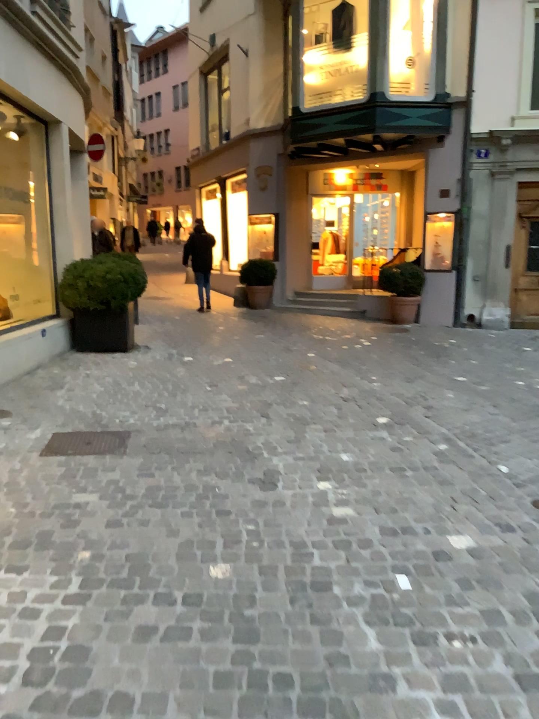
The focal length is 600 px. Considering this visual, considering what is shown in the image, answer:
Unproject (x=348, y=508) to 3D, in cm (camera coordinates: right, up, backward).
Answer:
(40, -79, -301)

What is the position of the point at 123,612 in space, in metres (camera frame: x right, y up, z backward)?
(-0.51, -0.91, -2.10)

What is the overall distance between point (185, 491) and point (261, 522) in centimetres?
52

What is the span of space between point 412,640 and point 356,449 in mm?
1929

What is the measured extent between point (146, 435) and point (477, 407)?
2667 mm

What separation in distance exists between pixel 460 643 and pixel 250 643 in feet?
2.28

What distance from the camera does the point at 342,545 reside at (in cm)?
264

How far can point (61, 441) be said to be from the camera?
3.92 meters

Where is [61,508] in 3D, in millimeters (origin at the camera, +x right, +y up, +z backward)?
(-1008, -764, -2922)

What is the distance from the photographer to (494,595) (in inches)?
88.6

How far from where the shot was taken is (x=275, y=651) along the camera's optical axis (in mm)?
1922

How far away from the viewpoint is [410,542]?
266cm

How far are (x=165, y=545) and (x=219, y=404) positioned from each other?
2.34 meters

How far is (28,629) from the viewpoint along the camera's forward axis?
6.55 feet

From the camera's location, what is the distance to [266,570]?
2.42 metres

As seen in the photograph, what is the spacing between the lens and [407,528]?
280cm

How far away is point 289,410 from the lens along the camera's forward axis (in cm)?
478

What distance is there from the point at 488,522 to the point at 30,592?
203cm
